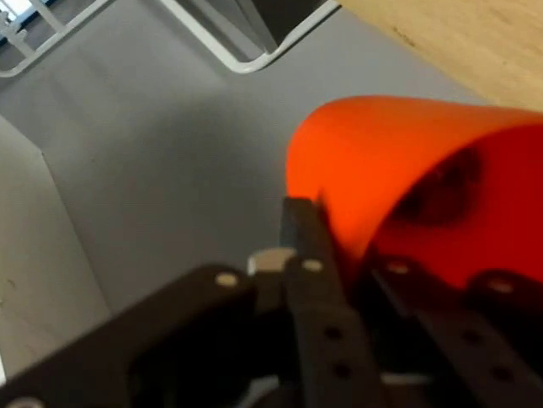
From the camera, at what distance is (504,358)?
0.10 metres

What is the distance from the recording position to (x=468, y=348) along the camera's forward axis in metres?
0.10

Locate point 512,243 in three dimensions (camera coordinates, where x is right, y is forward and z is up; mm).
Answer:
(75, 205, -12)

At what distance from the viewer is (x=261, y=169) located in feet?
3.98

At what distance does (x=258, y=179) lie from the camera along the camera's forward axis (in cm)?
120.5

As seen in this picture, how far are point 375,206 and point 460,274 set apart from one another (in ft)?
0.27

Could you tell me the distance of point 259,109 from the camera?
4.223ft

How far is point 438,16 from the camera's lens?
443mm

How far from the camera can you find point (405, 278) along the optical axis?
0.421 feet

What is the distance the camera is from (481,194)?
0.22 m

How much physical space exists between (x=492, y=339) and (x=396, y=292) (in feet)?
0.08

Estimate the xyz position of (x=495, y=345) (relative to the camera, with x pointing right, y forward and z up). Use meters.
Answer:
(0.034, 0.101, -0.022)

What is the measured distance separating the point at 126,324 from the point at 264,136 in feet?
3.79

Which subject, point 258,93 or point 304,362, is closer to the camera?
point 304,362

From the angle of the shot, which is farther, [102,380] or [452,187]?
[452,187]

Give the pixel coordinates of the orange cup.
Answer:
[375, 142]

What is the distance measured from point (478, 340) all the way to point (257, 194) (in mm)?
1091

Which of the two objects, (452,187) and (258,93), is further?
(258,93)
